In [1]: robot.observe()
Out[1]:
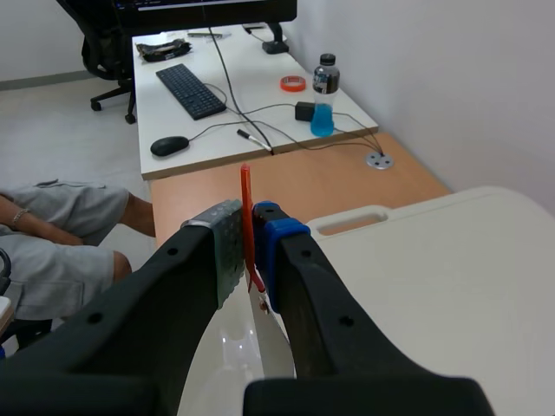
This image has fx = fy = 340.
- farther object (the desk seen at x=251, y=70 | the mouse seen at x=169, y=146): the desk
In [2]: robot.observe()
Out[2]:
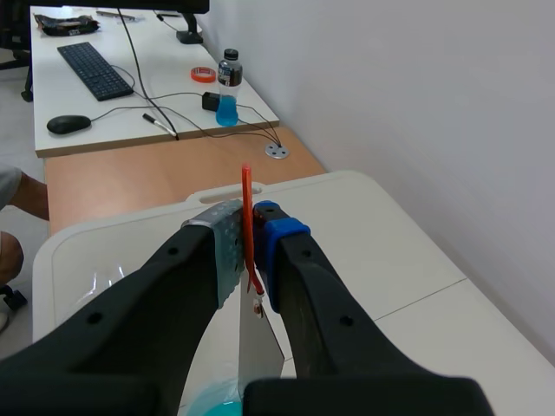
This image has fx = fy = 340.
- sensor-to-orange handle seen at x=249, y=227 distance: 0.12 m
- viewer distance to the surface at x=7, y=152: 1.79 m
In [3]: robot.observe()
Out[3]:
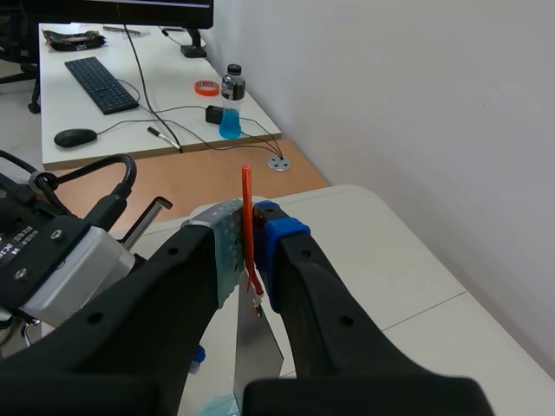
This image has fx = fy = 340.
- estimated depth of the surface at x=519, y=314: 0.58 m
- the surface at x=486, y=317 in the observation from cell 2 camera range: 0.46 m
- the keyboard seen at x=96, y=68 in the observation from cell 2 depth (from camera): 1.13 m
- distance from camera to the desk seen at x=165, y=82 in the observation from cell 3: 1.27 m
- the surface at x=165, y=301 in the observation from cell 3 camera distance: 0.08 m
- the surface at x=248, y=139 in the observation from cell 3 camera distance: 1.09 m
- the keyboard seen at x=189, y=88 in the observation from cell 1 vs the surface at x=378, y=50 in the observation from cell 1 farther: the keyboard seen at x=189, y=88 in the observation from cell 1
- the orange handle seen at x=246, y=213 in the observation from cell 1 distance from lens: 0.12 m
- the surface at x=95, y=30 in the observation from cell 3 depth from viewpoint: 1.48 m
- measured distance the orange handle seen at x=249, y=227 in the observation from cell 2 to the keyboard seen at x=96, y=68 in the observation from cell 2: 1.28 m
